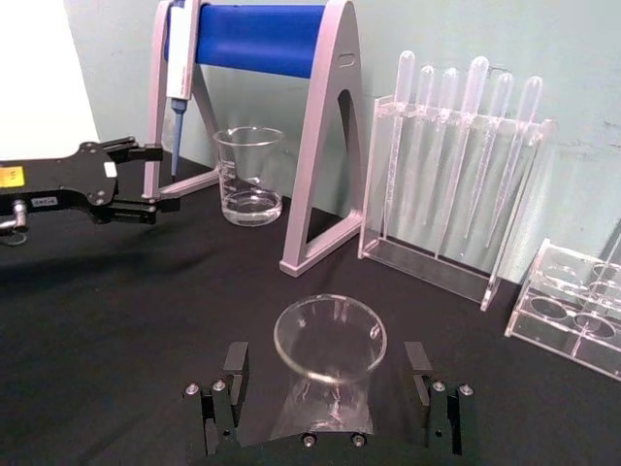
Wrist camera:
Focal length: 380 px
How far from the camera would you say point x=143, y=395 is (cm)? Just the number. -> 29.4
How big is the depth gap between point x=168, y=149 and point x=78, y=256 (cm)? Just the number. -> 33.7
Range to point x=329, y=275 (cm)? Just the number. -> 43.5
Tell me if point x=489, y=226 is beyond 100 centimetres from the camera. Reply YES or NO. -> NO.
Check whether the distance from the camera to point x=469, y=193 is below 78 centimetres. Reply YES or NO. -> YES.
How far does the camera sit from point x=60, y=241 (cm)? Just the number. -> 48.1
